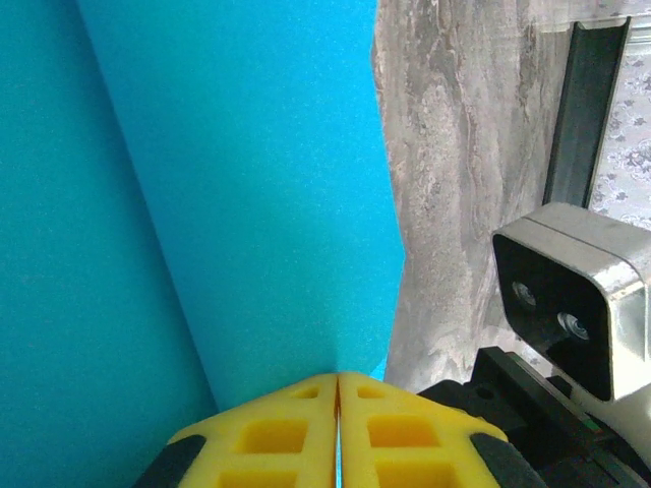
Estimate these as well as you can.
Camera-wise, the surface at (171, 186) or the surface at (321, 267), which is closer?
surface at (171, 186)
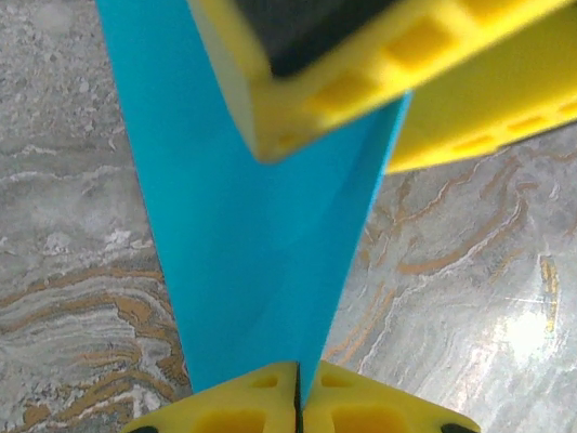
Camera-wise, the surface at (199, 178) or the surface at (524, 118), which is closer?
surface at (524, 118)
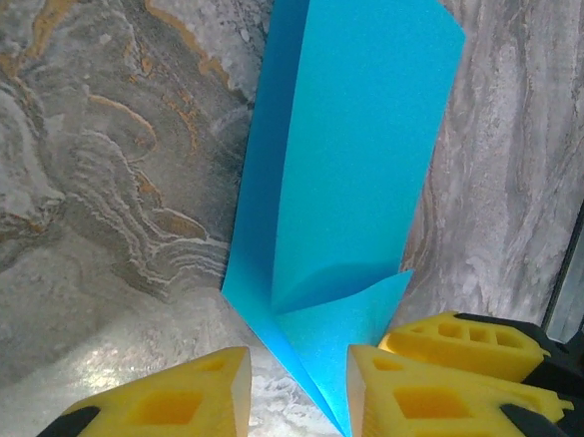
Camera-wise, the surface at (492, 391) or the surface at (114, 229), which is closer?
surface at (492, 391)
